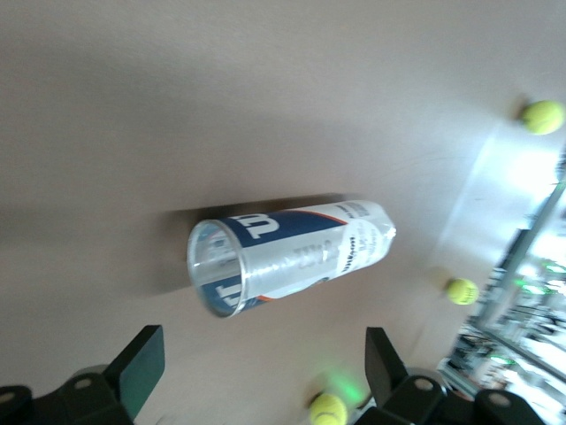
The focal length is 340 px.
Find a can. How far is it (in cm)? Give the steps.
Location: (287, 257)
Opposite edges: (277, 212), (305, 287)
Span in pixels = sqrt((305 - 277)**2 + (287 - 212)**2) = 80 px
True span ~ 6.8 cm
Depth = focal length * true span / span in pixels = 340 * 6.8 / 80 = 28.9 cm
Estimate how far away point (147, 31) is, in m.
0.197
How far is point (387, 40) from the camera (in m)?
0.336
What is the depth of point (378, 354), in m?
0.127
